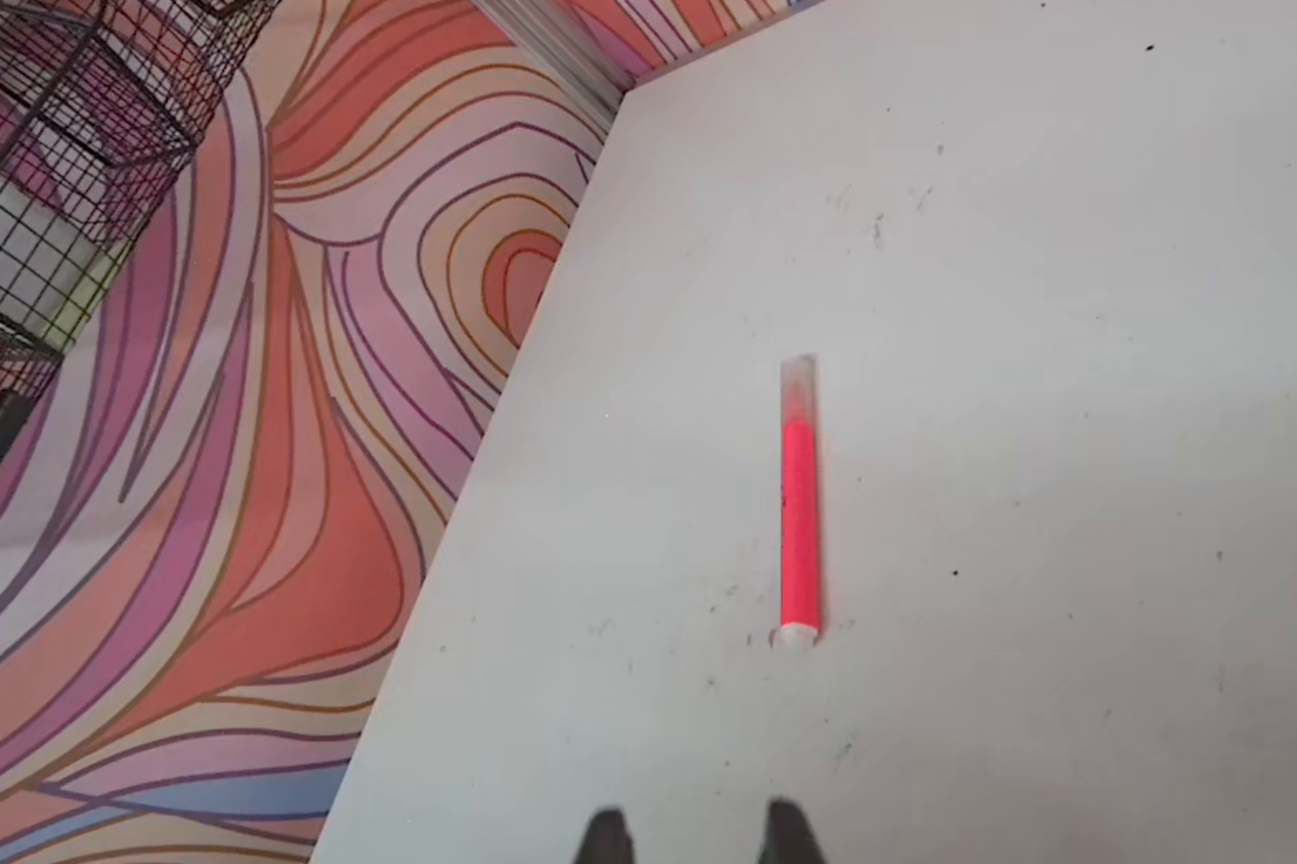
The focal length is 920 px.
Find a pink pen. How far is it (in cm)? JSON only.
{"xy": [795, 633], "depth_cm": 37.9}
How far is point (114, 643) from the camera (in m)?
0.547
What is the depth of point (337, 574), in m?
0.637
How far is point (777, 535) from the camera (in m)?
0.420
